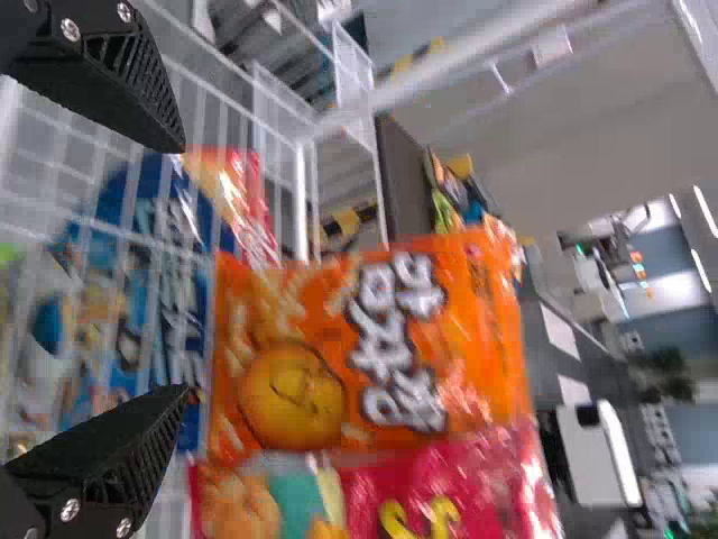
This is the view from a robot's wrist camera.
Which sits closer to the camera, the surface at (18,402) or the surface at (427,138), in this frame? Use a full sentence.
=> From the camera's viewpoint, the closer of the surface at (18,402) and the surface at (427,138) is the surface at (18,402).
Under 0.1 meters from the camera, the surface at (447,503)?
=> no
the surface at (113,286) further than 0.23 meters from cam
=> yes
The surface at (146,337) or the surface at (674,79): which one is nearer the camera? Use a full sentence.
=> Out of the surface at (146,337) and the surface at (674,79), closest to the camera is the surface at (146,337).
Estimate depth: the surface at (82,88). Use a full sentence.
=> The estimated depth of the surface at (82,88) from the camera is 0.115 meters.
